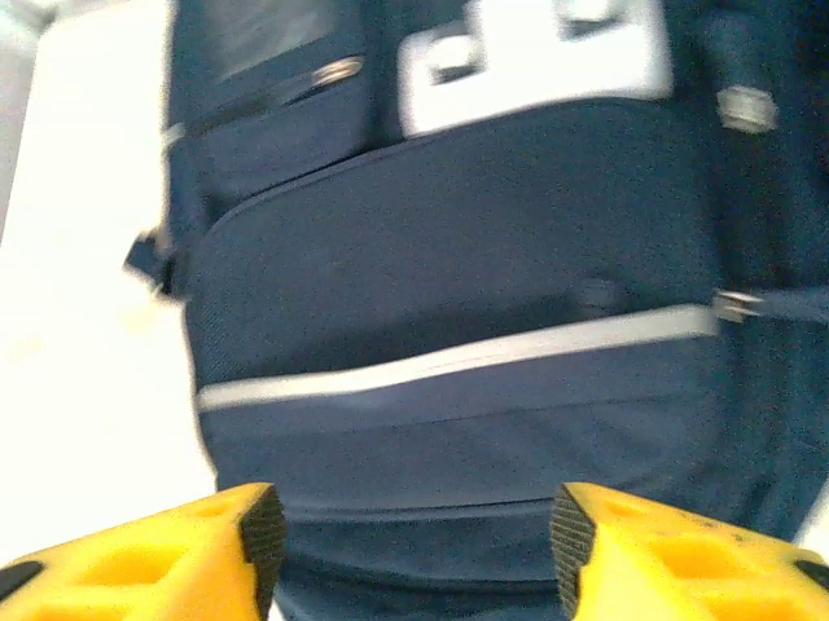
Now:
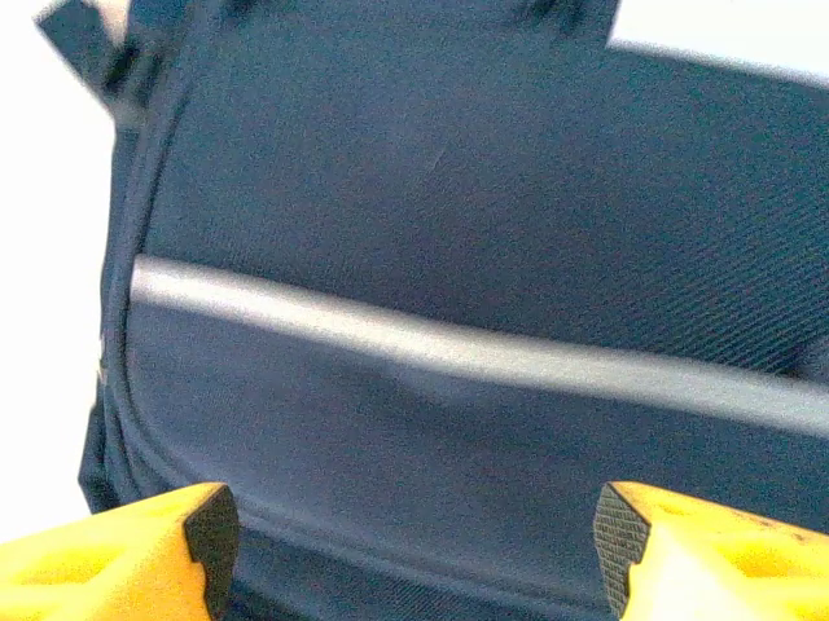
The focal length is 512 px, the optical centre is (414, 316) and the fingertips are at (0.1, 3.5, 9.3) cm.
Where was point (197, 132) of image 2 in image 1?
[211, 302]
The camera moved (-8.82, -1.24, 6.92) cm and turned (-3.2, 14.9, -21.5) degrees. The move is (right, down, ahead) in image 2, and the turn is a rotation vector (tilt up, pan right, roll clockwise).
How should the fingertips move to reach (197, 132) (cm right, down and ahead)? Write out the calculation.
Same point in image 1: (211, 302)
Lens distortion: small
With the camera's turn undone = (211, 302) rotated by (3.2, -14.9, 21.5) degrees = (65, 157)
Parallax in x = 65 - 197 = -132 px
Pixels from centre = 65 - 414 = -349 px
Depth = (focal length · move right - pixels from centre · move ahead) / parallax = (512 · (-8.82) - (-349) · 6.92) / (-132) = (-4515.84 - (-2415.08)) / (-132) = -2100.76 / (-132) = 15.9 cm
Right of the camera = (x - centre x) · depth / focal length = (197 - 414) · 15.9 / 512 = -6.7 cm
Down from the camera = (y - centre y) · depth / focal length = (132 - 316) · 15.9 / 512 = -5.7 cm
From the fingertips = (right, down, depth) - fingertips = (-6.7, -5.7, 15.9) - (0.1, 3.5, 9.3) = (-6.8, -9.2, 6.6) cm
Would closing now pinch that exact spot? no
